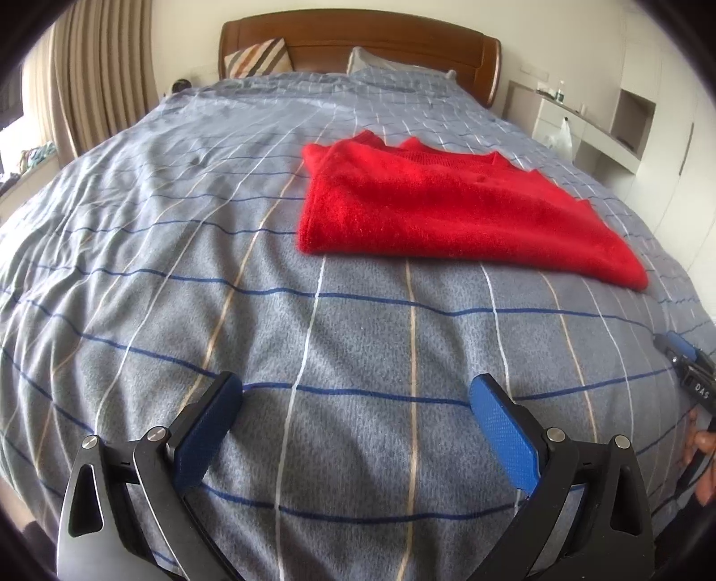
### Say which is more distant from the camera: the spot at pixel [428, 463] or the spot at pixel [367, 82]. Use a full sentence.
From the camera's viewpoint, the farther of the spot at pixel [428, 463] and the spot at pixel [367, 82] is the spot at pixel [367, 82].

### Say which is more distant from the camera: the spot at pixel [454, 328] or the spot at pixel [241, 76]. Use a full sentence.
From the camera's viewpoint, the farther of the spot at pixel [454, 328] and the spot at pixel [241, 76] is the spot at pixel [241, 76].

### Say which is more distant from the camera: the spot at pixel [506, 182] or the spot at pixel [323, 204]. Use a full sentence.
From the camera's viewpoint, the farther of the spot at pixel [506, 182] and the spot at pixel [323, 204] is the spot at pixel [506, 182].

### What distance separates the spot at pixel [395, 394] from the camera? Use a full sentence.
In camera coordinates, the spot at pixel [395, 394] has a depth of 104 millimeters.

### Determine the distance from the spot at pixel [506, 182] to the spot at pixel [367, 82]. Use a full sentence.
The distance separating the spot at pixel [506, 182] and the spot at pixel [367, 82] is roughly 1148 millimeters.

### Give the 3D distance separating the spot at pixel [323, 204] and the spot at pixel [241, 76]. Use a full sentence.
The distance of the spot at pixel [323, 204] from the spot at pixel [241, 76] is about 1690 millimeters.

